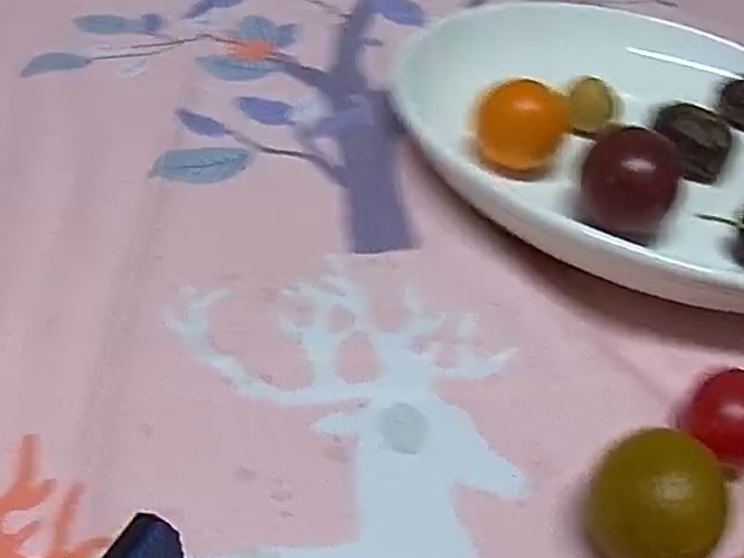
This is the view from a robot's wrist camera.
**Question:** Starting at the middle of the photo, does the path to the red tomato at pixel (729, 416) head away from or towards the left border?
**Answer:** away from

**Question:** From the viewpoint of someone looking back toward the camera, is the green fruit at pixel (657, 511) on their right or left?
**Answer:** left

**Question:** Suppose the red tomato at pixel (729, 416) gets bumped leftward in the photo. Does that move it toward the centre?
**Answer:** yes

